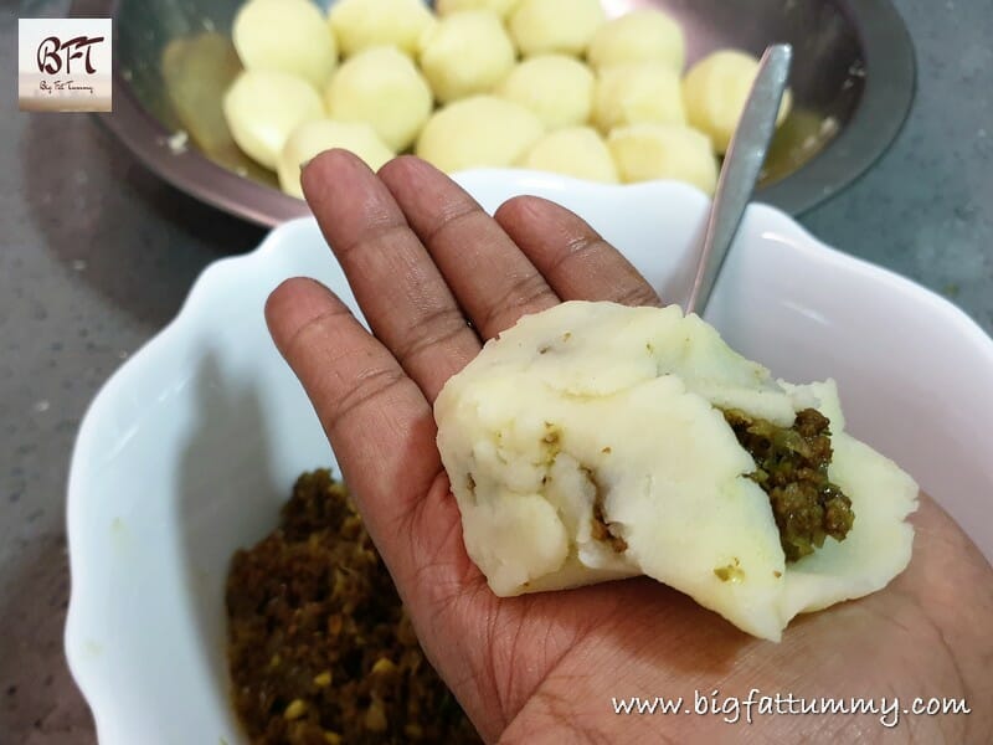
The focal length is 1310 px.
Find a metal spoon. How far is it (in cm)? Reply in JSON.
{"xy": [740, 170], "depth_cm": 32.6}
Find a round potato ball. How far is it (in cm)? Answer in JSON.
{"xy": [478, 134], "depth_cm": 41.9}
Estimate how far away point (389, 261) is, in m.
0.316
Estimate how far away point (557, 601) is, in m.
0.266
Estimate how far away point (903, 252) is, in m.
0.442
